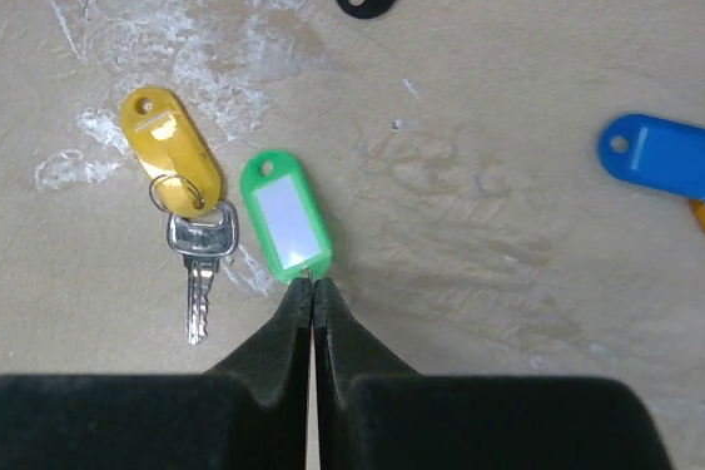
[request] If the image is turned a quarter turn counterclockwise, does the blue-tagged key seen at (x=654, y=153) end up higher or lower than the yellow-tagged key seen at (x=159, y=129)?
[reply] higher
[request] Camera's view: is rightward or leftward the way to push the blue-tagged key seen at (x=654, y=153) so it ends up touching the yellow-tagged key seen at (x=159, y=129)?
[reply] leftward
